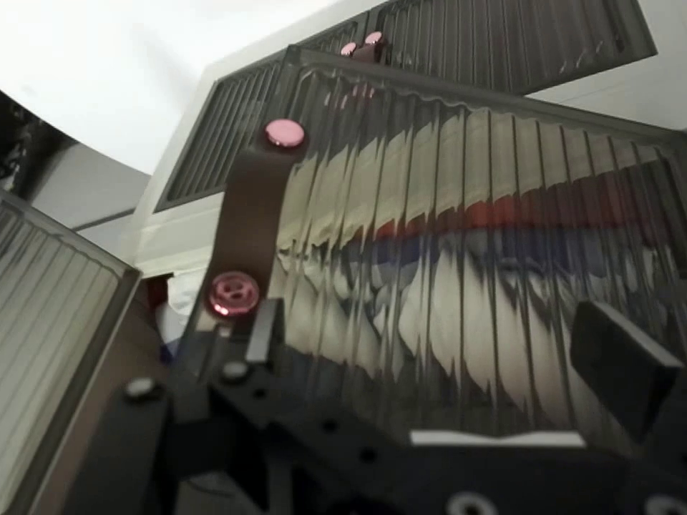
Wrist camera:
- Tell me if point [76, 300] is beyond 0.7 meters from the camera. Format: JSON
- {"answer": false}
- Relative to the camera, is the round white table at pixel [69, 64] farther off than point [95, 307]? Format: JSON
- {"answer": true}
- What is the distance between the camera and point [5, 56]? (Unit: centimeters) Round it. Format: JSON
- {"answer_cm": 67}
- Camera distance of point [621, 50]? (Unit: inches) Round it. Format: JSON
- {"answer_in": 12}
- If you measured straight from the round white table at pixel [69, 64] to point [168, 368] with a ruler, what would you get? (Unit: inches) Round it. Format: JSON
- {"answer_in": 17}
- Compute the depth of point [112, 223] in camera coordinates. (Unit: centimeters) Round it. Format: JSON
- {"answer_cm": 124}
